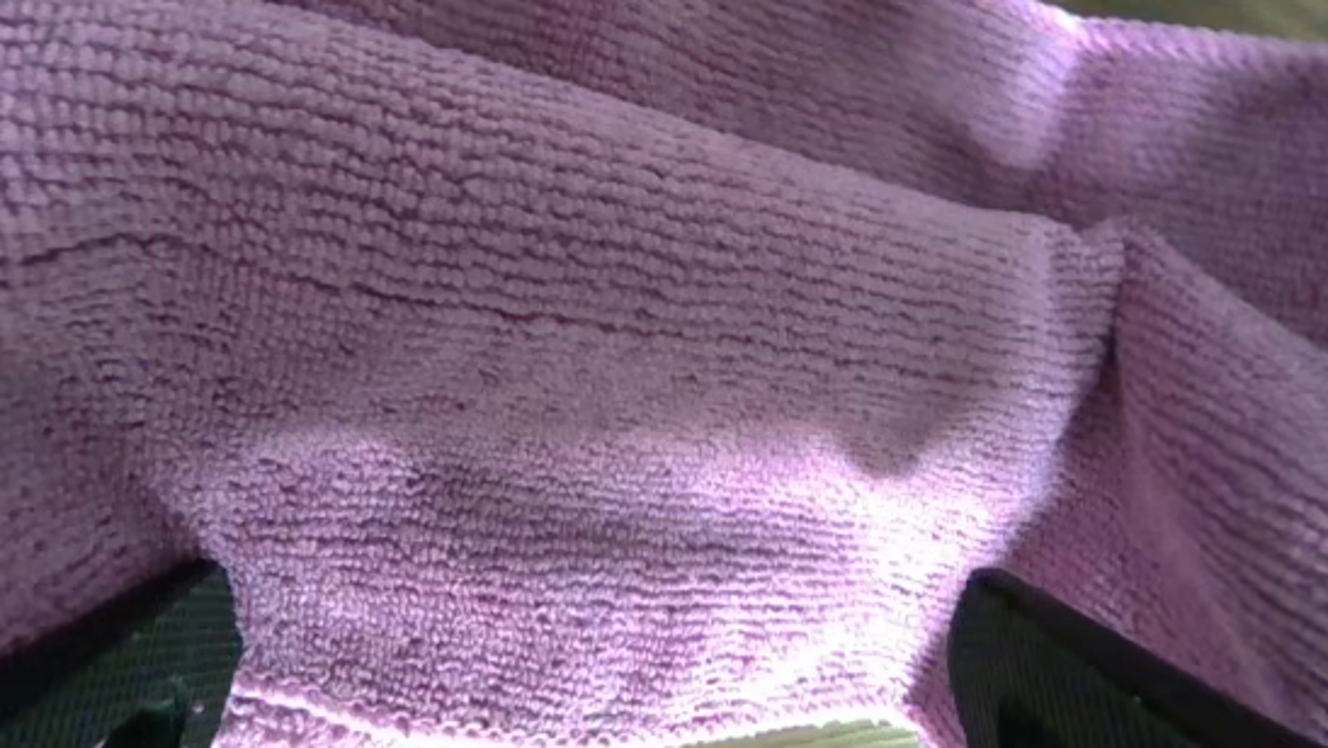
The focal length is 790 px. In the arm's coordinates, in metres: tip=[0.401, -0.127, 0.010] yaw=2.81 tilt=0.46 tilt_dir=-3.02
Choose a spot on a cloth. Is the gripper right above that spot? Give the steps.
Cloth: pixel (581, 268)
Where the gripper would land: (567, 595)
Offset right in the picture ~ 0.002 m
Offset up in the picture ~ 0.041 m
Picture right, in the arm's axes = (cos(yaw), sin(yaw)) = (cos(2.81), sin(2.81)) = (-0.946, 0.326)
Picture up, in the arm's axes = (-sin(yaw), cos(yaw)) = (-0.326, -0.946)
Move = offset right * picture right + offset up * picture up = 0.002 * (-0.946, 0.326) + 0.041 * (-0.326, -0.946) = (-0.015, -0.038) m
Target = tip + move = (0.401, -0.127) + (-0.015, -0.038) = (0.386, -0.165) m
Distance to move = sqrt((-0.015)**2 + (-0.038)**2) = 0.041 m
Lined up (within 0.02 m)? 0.041 >= 0.02, so no
